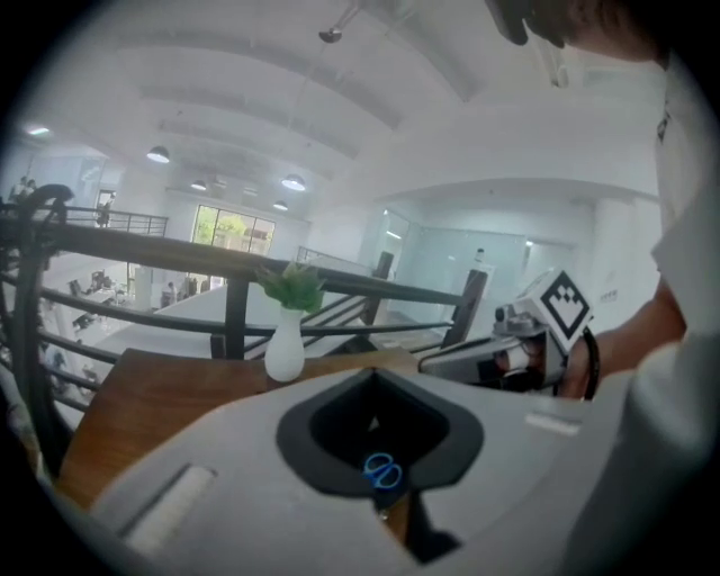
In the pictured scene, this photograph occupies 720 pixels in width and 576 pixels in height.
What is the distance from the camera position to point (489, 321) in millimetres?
2814

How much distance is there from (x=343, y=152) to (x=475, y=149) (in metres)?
3.321

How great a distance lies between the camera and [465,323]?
1440 mm

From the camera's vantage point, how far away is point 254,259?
427 mm

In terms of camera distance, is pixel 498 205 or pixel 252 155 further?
pixel 252 155

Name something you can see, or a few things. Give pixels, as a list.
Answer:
- scissors [383, 471]

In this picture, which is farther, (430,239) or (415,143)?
(430,239)

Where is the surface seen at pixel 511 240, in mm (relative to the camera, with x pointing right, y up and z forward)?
(2714, 858, 2613)

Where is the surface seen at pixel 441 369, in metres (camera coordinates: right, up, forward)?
(0.073, -0.084, 0.151)

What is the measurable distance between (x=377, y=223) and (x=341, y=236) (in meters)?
1.052

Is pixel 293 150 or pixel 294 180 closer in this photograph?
pixel 294 180

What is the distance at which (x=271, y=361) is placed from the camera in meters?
0.362

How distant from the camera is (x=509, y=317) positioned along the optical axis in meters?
0.164

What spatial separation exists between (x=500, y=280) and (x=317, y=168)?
5.524 m

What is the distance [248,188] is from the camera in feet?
15.085

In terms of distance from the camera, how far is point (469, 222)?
325.3cm

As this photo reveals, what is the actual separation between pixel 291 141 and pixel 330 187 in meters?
1.865

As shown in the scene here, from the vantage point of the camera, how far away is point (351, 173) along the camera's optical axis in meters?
3.789
